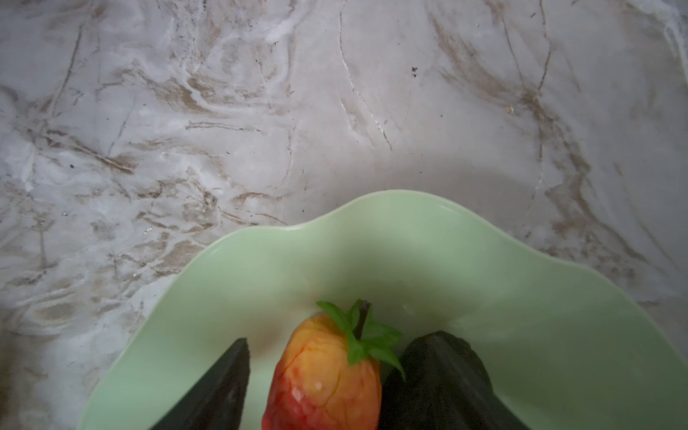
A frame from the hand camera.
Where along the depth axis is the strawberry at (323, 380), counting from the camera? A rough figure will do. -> 0.09 meters
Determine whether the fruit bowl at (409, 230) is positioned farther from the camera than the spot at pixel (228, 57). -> No
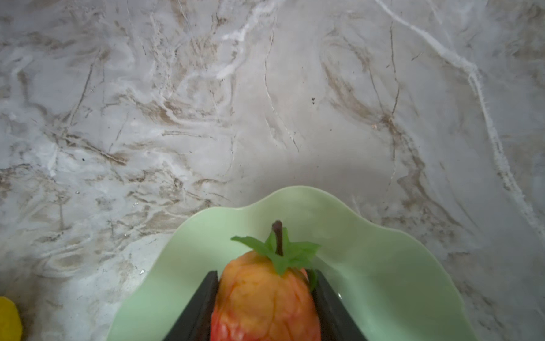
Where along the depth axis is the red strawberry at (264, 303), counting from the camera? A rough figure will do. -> 0.07 meters
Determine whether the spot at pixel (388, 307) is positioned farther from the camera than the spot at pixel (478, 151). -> No
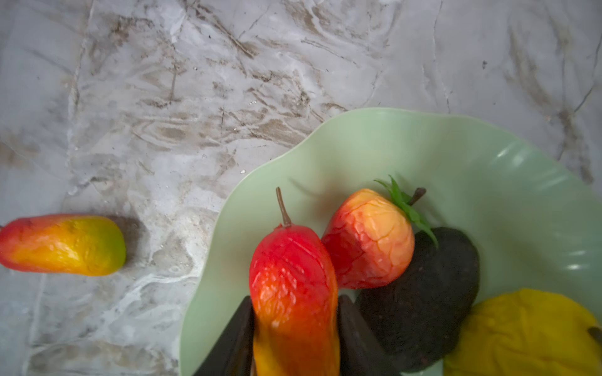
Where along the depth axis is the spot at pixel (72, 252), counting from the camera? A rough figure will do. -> 0.14 meters
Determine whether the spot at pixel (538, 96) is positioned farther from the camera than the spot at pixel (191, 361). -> Yes
